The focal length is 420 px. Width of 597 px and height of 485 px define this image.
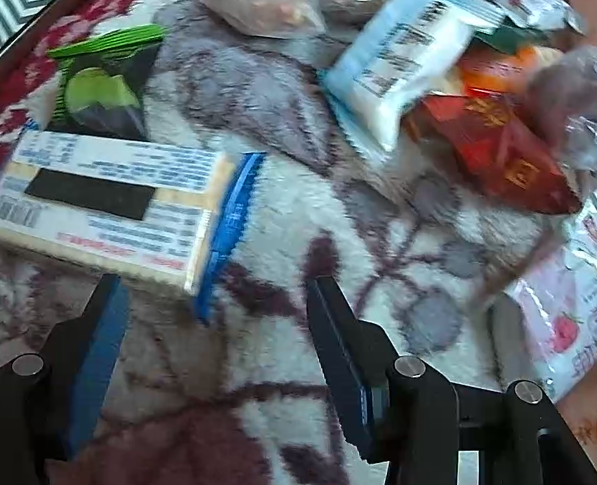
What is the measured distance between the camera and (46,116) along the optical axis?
0.193 metres

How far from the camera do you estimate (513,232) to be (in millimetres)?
161

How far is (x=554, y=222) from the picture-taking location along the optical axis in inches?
6.22

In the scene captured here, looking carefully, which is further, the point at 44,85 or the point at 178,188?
the point at 44,85

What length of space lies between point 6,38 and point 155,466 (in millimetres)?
264

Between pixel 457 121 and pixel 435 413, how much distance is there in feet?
0.367

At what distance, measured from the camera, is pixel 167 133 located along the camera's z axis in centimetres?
17.9

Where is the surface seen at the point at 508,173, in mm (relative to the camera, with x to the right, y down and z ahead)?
(78, -22, 142)

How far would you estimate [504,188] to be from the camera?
14.6 centimetres

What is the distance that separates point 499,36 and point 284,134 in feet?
0.359

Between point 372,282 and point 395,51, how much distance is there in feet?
0.288

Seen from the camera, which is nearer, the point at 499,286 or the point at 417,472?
the point at 417,472

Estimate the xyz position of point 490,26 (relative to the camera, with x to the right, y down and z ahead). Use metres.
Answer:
(0.082, -0.081, 0.142)

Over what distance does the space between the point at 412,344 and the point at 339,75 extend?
107 mm

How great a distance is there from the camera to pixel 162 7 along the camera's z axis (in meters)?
0.219

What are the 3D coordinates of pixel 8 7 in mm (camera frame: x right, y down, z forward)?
(-179, -147, 190)

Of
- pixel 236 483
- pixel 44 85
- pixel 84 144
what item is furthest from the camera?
pixel 44 85

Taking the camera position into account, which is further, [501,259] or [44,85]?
[44,85]

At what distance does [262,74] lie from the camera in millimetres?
181

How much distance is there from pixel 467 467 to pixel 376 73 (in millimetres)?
155

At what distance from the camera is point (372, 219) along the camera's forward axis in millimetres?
168

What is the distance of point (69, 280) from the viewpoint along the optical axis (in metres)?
0.155

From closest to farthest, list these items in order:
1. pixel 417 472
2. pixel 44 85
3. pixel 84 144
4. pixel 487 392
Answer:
pixel 417 472 → pixel 487 392 → pixel 84 144 → pixel 44 85
